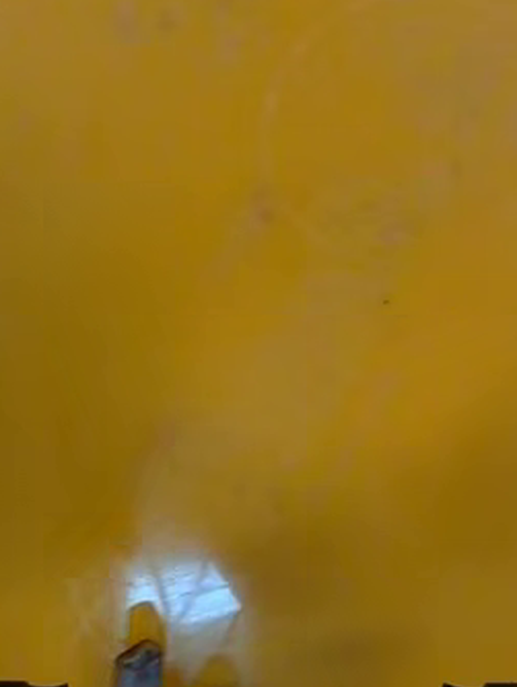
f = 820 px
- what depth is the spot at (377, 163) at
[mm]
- 95 millimetres
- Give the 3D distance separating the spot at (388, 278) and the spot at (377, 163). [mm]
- 14 millimetres
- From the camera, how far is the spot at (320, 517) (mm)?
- 115 millimetres
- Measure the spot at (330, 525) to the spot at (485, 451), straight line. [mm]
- 24 millimetres
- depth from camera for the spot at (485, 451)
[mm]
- 110 millimetres
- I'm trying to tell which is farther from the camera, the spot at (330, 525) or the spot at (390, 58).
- the spot at (330, 525)
